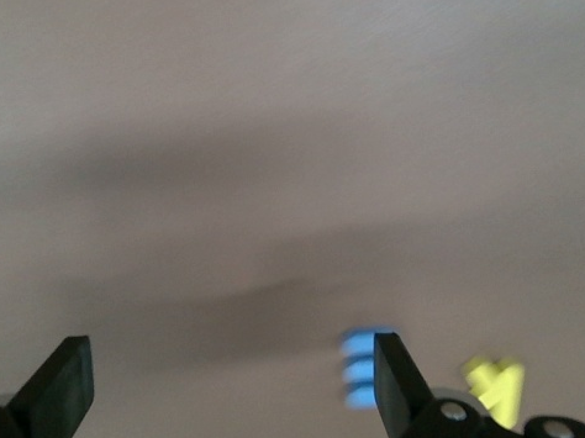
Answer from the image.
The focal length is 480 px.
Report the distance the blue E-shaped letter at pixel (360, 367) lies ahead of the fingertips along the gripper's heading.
2.6 inches.
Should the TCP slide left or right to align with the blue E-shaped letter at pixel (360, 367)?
Right.
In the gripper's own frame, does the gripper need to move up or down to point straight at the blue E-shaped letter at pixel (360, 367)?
Down.
